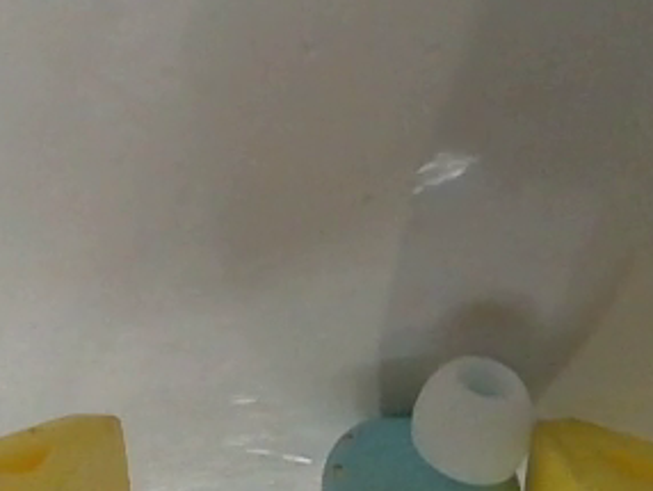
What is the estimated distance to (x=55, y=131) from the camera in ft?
0.304

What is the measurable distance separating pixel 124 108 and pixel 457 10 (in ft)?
0.116

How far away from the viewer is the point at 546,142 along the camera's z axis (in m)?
0.078

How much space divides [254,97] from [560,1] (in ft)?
0.096

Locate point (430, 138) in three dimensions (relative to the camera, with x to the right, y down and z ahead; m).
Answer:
(0.009, -0.010, 0.081)

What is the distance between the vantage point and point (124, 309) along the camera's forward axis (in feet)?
0.350

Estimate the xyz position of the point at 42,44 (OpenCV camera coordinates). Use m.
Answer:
(-0.028, -0.020, 0.087)

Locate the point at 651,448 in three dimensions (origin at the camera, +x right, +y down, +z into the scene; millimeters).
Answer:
(30, 18, 85)

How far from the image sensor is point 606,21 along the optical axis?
0.070 metres

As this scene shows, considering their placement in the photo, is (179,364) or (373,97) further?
(179,364)

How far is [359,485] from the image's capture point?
0.094 meters

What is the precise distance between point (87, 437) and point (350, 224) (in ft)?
0.105

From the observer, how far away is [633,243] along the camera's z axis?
0.082 metres

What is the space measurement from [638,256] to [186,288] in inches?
1.90

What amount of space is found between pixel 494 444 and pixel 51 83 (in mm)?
56

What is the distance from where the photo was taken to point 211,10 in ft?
0.260

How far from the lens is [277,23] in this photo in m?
0.078

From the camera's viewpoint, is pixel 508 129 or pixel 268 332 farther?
pixel 268 332

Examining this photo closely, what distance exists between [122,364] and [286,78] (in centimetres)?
4.8

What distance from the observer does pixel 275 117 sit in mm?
84

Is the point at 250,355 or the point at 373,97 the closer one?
the point at 373,97
